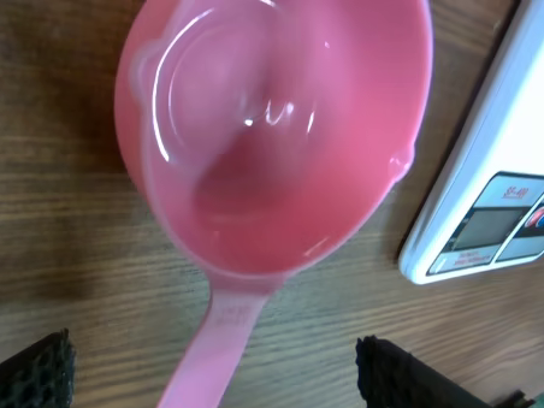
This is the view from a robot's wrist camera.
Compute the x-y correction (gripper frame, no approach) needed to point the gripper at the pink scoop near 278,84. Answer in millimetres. Move the gripper 15 millimetres to the right and 58 millimetres up.
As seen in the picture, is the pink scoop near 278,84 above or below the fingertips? The pink scoop near 278,84 appears above the fingertips in the picture.
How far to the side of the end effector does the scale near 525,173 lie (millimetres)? It comes to 134 millimetres to the right.
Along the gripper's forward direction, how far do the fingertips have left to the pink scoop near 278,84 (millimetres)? I'd say 39 millimetres.
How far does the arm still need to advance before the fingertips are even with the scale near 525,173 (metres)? Looks like 0.092 metres.
